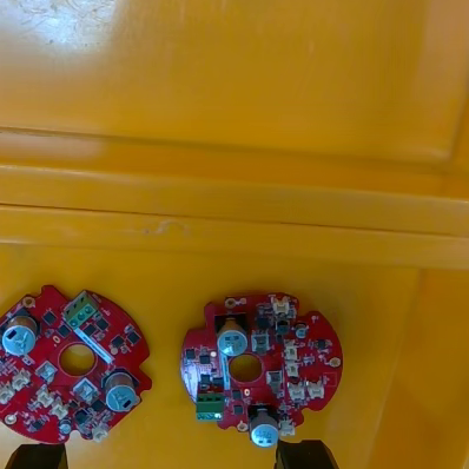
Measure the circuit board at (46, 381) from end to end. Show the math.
Physical size: about 9.1 cm
Edge pixels: (5, 423), (120, 308)
Size in pixels = sqrt((120 - 5)^2 + (423 - 308)^2) = 163 px
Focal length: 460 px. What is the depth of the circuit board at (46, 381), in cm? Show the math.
Distance = focal length * physical size / size in pixels = 460 * 9.1 / 163 = 25.7 cm
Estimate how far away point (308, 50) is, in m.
0.221
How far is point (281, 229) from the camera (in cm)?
18.0
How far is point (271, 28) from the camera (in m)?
0.216
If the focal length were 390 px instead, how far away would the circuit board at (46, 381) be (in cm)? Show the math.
Distance = focal length * physical size / size in pixels = 390 * 9.1 / 163 = 21.8 cm
